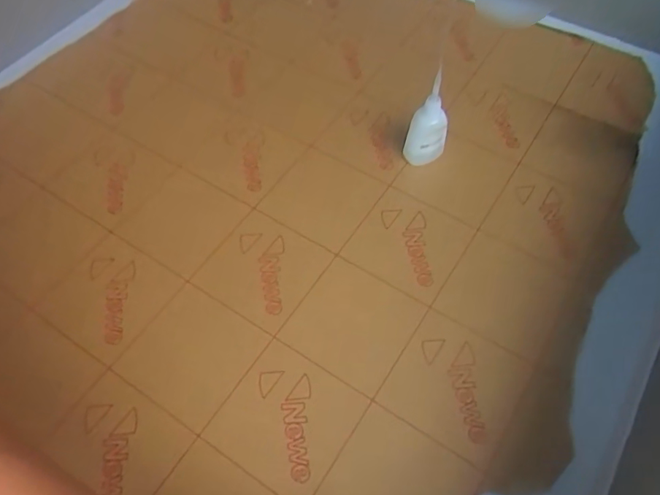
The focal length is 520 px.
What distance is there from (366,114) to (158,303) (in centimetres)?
29.3

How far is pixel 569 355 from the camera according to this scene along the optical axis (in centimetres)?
43.4

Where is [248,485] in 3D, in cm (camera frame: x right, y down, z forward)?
(-6.1, 17.9, 39.5)

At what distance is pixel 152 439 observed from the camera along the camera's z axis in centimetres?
41.0

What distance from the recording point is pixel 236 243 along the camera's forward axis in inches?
19.93

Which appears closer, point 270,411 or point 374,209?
point 270,411

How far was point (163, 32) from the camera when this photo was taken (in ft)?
2.184

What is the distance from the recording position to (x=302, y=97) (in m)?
0.604

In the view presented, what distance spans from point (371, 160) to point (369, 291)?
151 millimetres

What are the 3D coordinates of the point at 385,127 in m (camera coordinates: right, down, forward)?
(0.060, -0.128, 0.560)

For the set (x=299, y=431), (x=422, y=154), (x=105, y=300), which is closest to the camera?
(x=299, y=431)

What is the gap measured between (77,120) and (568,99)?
0.547 m

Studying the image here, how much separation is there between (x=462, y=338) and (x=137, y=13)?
0.568 m

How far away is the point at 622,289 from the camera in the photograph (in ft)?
1.511

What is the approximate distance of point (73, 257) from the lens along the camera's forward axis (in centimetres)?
50.2

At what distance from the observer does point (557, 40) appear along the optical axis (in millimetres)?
617

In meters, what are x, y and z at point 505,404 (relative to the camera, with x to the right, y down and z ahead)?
(0.140, 0.125, 0.419)

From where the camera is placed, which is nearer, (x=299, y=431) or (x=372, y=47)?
(x=299, y=431)

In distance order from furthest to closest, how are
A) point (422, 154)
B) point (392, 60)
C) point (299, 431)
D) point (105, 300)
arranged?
point (392, 60), point (422, 154), point (105, 300), point (299, 431)

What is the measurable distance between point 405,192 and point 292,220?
11.7cm

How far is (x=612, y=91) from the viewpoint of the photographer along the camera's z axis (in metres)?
0.578

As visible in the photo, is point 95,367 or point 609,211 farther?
point 609,211

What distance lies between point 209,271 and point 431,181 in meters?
0.237
